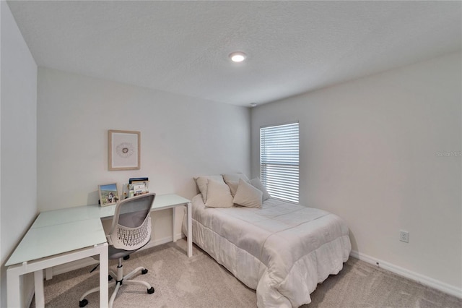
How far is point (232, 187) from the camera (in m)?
3.156
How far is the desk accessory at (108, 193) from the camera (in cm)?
250.6
